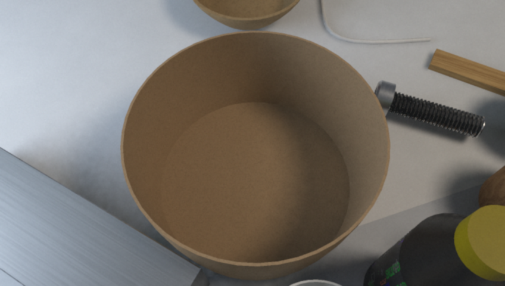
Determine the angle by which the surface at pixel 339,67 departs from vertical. 1 deg.
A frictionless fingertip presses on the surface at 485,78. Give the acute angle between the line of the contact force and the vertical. 0 deg.
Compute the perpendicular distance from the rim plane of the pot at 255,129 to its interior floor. 8 cm.
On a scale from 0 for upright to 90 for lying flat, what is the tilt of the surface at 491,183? 0 deg.
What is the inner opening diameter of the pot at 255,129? 17 cm.
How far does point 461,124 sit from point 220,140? 20 cm.
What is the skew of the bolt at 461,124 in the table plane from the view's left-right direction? 21 deg.
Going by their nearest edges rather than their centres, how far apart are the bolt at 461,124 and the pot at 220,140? 4 cm.
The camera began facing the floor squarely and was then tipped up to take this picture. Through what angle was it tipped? 29 deg.
